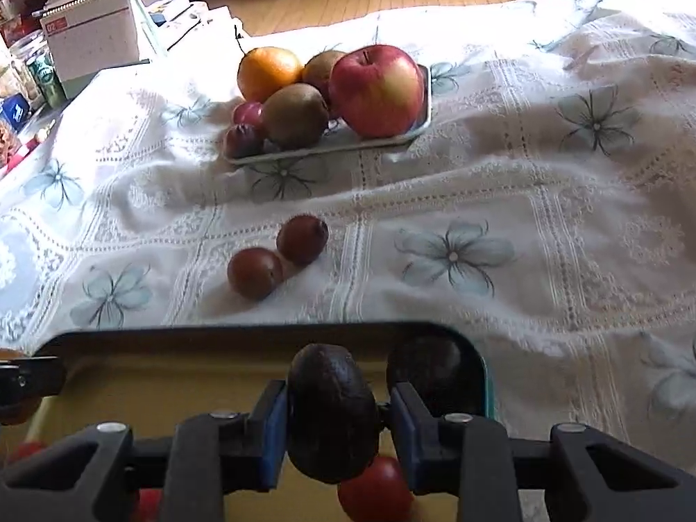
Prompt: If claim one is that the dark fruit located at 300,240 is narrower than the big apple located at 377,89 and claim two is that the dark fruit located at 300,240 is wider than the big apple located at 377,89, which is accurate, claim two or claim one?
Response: Claim one.

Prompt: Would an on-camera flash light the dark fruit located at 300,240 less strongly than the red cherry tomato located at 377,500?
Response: Yes.

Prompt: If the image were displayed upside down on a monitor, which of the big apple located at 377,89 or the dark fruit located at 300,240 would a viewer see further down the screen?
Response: The big apple.

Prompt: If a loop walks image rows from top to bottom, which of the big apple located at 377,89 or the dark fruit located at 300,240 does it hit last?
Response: The dark fruit.

